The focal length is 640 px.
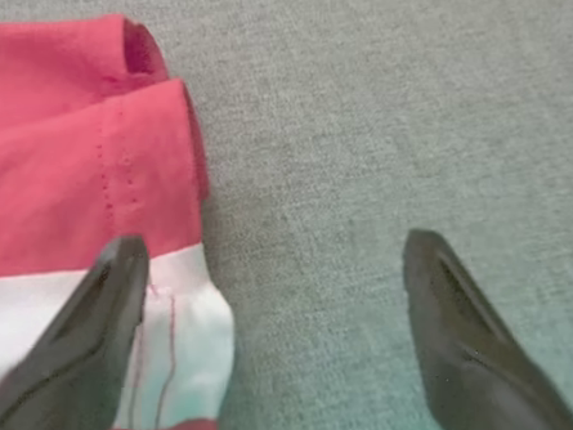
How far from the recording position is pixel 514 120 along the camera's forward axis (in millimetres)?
167

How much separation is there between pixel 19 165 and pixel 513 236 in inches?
4.31

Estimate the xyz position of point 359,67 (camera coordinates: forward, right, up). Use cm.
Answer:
(18.1, 2.1, 4.2)

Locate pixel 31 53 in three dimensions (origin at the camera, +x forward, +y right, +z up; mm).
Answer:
(158, -65, 41)

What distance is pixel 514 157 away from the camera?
0.526 feet

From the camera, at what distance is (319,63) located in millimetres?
183

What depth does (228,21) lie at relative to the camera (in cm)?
19.8

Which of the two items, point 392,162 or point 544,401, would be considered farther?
point 392,162

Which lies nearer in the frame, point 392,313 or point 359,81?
point 392,313

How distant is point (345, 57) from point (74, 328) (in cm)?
12.5

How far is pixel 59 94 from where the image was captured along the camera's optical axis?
0.517 ft

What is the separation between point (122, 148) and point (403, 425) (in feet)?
0.256

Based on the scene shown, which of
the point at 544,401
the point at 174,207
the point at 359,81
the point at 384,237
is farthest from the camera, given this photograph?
the point at 359,81

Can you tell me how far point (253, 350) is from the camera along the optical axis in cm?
13.4

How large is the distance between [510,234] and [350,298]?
0.133 feet

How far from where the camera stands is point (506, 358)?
82 mm

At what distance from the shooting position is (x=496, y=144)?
0.163m

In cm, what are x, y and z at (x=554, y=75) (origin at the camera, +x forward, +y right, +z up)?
(17.7, 7.4, 3.9)

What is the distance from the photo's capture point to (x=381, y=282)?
0.465ft

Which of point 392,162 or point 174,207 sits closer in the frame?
point 174,207

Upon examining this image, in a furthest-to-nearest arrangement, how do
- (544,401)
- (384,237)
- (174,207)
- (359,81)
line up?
(359,81) → (384,237) → (174,207) → (544,401)

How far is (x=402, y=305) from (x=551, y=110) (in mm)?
73

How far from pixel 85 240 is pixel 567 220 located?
10.8 cm
